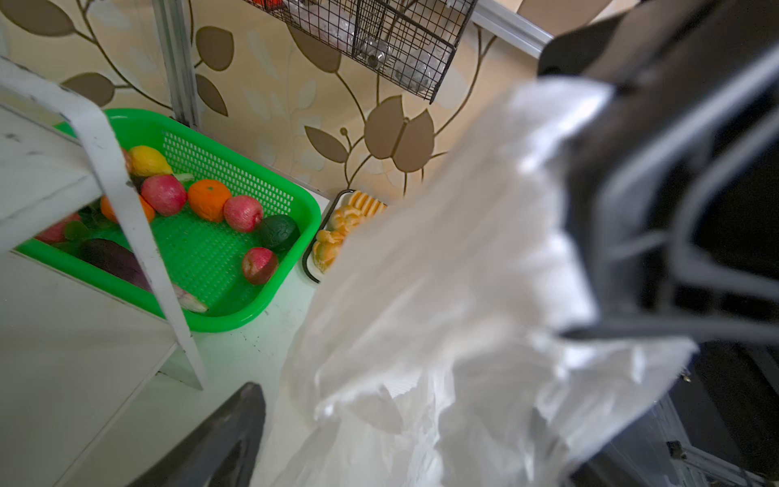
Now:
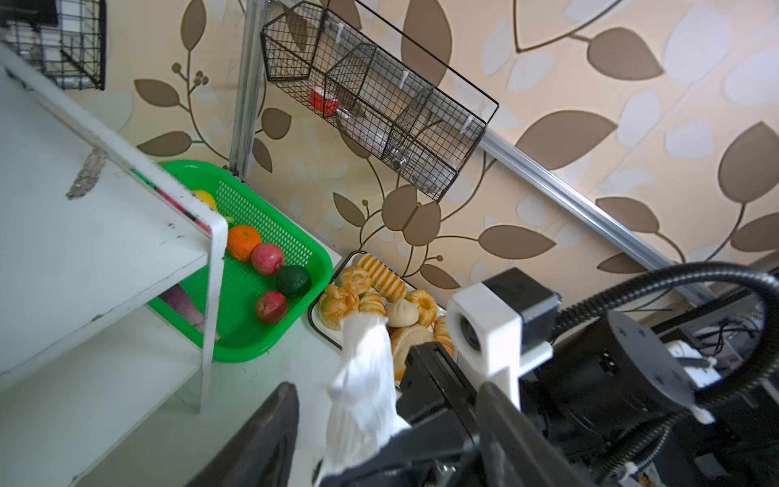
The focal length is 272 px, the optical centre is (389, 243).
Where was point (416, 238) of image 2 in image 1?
[409, 163]
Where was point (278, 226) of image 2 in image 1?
[247, 173]
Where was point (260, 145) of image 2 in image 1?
[204, 82]
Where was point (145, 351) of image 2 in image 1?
[98, 339]
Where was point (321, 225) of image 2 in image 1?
[300, 169]
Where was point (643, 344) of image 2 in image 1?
moved
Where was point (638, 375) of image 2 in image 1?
moved
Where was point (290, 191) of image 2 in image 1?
[255, 135]
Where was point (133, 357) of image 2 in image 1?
[84, 349]
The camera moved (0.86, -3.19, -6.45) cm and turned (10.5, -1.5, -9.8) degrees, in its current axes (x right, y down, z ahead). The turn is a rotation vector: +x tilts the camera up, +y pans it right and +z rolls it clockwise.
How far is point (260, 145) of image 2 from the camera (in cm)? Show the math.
Same point in image 1: (204, 82)
Lens distortion: small, but non-square pixels can throw off triangulation
Depth ~ 72.7 cm
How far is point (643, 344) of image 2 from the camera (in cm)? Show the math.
Same point in image 1: it moved, so can't triangulate
Depth ~ 18.0 cm
